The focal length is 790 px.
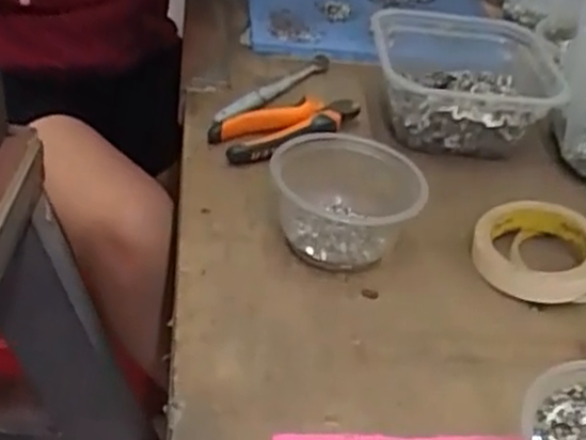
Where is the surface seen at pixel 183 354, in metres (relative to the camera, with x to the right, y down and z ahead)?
(-0.071, 0.087, 0.513)

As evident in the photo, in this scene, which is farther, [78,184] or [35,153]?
[78,184]

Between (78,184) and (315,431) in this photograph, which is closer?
(315,431)

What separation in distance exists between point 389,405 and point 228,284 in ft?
0.480

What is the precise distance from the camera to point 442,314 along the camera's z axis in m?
0.563

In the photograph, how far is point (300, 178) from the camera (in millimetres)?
617

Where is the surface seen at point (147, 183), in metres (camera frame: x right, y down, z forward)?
(-0.154, -0.039, 0.843)

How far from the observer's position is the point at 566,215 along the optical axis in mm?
632

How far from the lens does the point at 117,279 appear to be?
2.796ft

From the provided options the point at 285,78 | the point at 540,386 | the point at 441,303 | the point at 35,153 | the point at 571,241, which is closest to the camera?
the point at 540,386

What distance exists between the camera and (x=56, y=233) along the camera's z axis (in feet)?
2.723

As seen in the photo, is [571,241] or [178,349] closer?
[178,349]

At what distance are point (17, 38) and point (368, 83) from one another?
16.60 inches

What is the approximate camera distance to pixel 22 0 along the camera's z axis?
3.018ft

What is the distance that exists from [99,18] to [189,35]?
221mm

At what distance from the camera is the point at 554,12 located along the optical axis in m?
0.931

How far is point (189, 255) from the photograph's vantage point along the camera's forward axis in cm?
57.8

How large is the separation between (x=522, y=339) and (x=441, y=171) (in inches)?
8.62

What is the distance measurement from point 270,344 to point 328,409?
0.063m

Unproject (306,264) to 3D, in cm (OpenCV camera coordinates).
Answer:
(1.0, 3.3, 58.3)

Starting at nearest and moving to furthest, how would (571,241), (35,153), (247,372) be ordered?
(247,372)
(571,241)
(35,153)

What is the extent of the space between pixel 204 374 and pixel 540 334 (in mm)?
239

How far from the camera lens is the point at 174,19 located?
3.746 ft
